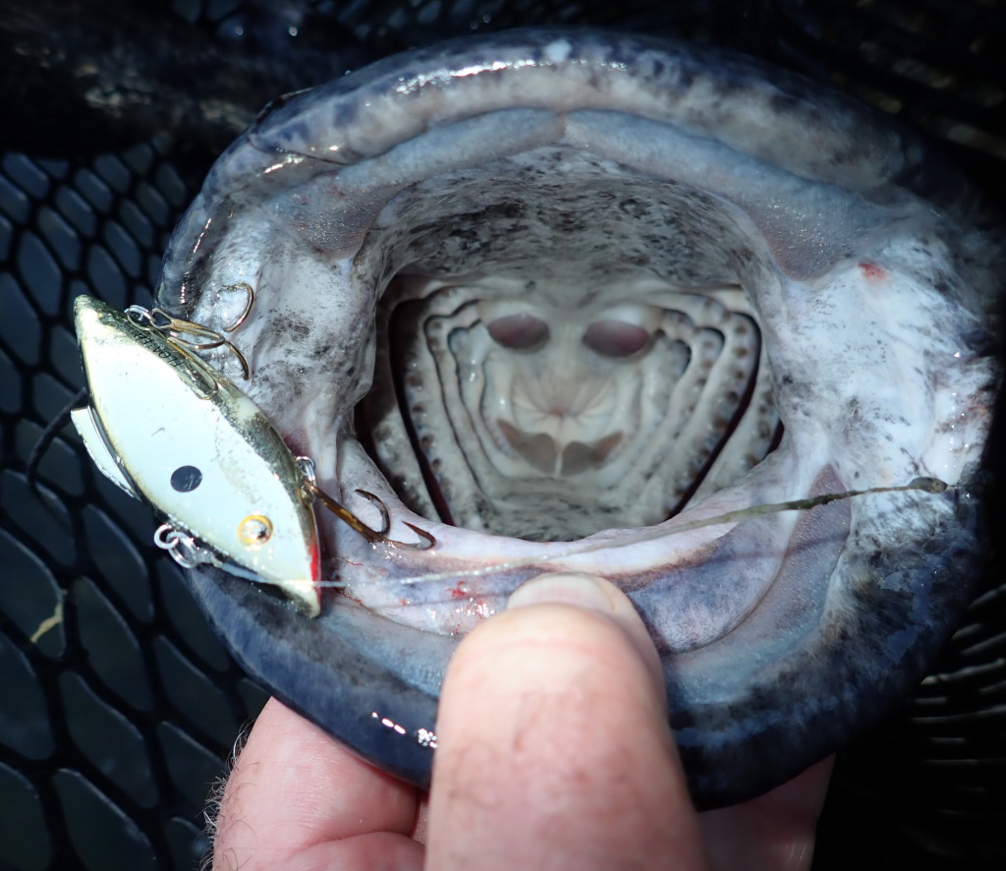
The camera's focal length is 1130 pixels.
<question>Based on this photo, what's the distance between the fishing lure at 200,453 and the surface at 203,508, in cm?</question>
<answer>Close to 0.8 centimetres.</answer>
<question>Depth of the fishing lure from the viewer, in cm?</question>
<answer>About 16.2 centimetres from the camera.</answer>
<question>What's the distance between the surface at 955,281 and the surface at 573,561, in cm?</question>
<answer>6.8 centimetres or so.</answer>
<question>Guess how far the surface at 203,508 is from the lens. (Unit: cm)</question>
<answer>Roughly 16.1 centimetres.</answer>
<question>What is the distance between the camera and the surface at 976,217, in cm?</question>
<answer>I'd say 15.9 centimetres.</answer>
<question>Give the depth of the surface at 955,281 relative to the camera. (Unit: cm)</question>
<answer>About 16.1 centimetres.</answer>
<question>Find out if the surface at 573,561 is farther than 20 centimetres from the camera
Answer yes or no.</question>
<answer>no</answer>
